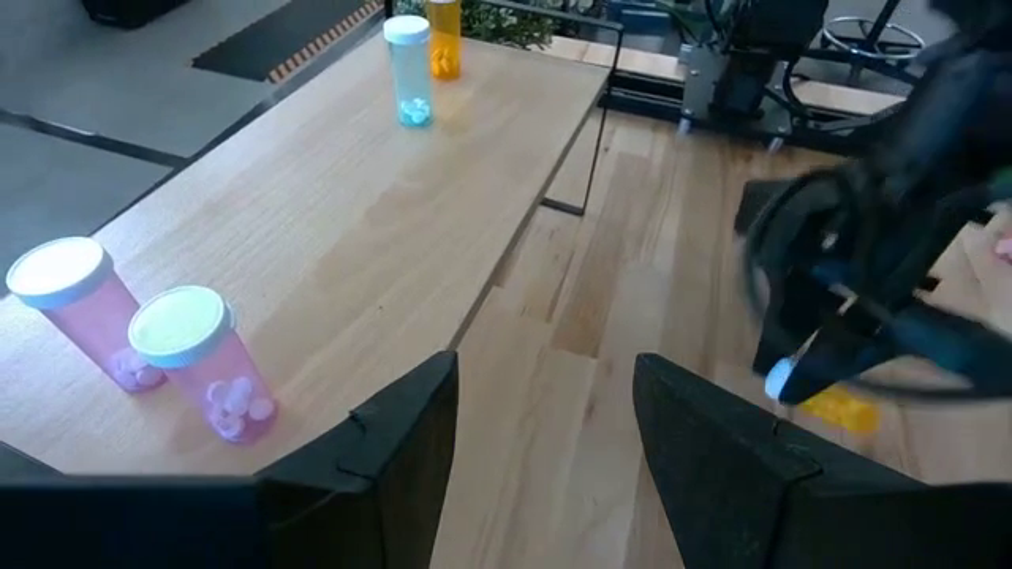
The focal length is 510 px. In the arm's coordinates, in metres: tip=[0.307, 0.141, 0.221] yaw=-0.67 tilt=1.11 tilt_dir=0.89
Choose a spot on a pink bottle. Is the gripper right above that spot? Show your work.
Pink bottle: at (65, 282)
Going straight down, the gripper lands at: (532, 528)
Error right in the picture: about -0.148 m
Error up in the picture: about 0.048 m
Picture right, in the arm's axes = (cos(yaw), sin(yaw)) = (cos(-0.67), sin(-0.67)) = (0.784, -0.621)
Picture up, in the arm's axes = (-sin(yaw), cos(yaw)) = (0.621, 0.784)
Move = error right * picture right + error up * picture up = -0.148 * (0.784, -0.621) + 0.048 * (0.621, 0.784) = (-0.086, 0.130) m
New position = tip + move = (0.307, 0.141) + (-0.086, 0.130) = (0.221, 0.271) m
Distance to move = sqrt((-0.086)^2 + 0.130^2) = 0.156 m
Lined up (within 0.02 m)? 0.156 >= 0.02, so no
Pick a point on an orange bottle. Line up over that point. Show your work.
Orange bottle: at (445, 65)
Going straight down, the gripper lands at: (532, 528)
Error right in the picture: about -0.057 m
Error up in the picture: about 0.318 m
Picture right, in the arm's axes = (cos(yaw), sin(yaw)) = (cos(-0.67), sin(-0.67)) = (0.784, -0.621)
Picture up, in the arm's axes = (-sin(yaw), cos(yaw)) = (0.621, 0.784)
Move = error right * picture right + error up * picture up = -0.057 * (0.784, -0.621) + 0.318 * (0.621, 0.784) = (0.153, 0.285) m
New position = tip + move = (0.307, 0.141) + (0.153, 0.285) = (0.460, 0.426) m
Distance to move = sqrt(0.153^2 + 0.285^2) = 0.323 m
Lined up before the move (within 0.02 m)? 0.323 >= 0.02, so no
